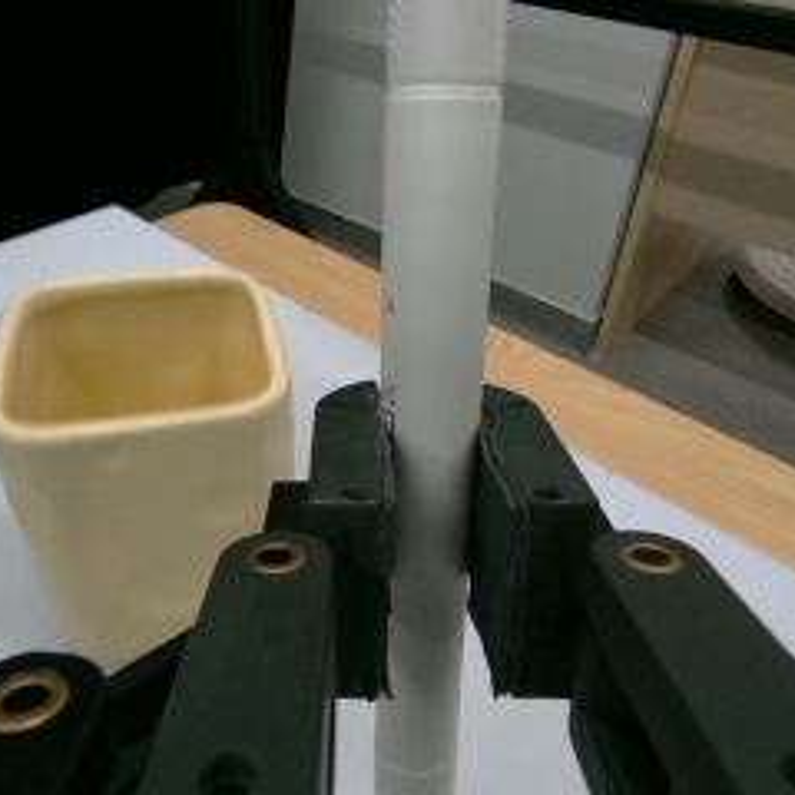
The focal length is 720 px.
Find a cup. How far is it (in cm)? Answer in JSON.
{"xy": [140, 389], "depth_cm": 26.6}
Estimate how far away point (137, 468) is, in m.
0.19
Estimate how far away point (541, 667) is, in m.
0.08
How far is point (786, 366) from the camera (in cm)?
152.5
